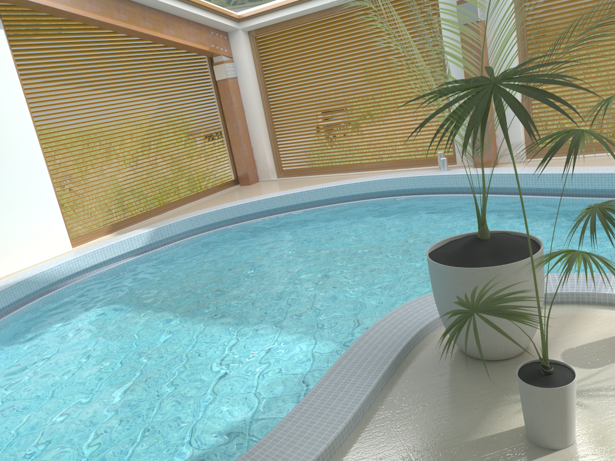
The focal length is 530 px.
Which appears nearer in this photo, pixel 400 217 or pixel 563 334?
pixel 563 334

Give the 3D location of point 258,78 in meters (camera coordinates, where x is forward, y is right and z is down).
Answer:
(10.83, -1.00, -3.08)

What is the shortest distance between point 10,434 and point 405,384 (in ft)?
9.45

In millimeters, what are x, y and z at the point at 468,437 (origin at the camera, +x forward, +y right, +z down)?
(2559, 775, 994)

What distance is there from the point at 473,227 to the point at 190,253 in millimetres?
3959

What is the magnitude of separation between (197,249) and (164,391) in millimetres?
4023

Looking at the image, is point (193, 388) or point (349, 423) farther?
point (193, 388)

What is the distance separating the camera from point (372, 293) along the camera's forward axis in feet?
16.8

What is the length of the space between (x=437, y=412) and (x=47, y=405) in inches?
121

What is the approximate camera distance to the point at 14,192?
295 inches

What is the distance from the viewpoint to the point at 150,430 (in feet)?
11.7

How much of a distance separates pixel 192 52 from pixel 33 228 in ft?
15.0

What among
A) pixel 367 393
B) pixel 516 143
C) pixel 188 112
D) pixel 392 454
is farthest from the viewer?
pixel 188 112

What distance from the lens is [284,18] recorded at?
32.6ft

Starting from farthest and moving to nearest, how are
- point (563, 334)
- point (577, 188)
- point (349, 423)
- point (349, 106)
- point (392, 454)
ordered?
point (349, 106)
point (577, 188)
point (563, 334)
point (349, 423)
point (392, 454)

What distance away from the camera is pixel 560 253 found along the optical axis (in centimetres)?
235

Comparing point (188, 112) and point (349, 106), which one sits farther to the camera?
point (188, 112)

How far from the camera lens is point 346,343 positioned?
4.24 meters

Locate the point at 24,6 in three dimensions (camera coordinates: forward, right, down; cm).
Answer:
(757, -402, -318)

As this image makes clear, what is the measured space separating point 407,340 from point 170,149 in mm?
13397

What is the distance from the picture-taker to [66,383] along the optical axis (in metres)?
4.48

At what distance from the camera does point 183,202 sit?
1027 cm

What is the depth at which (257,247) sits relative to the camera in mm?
7416
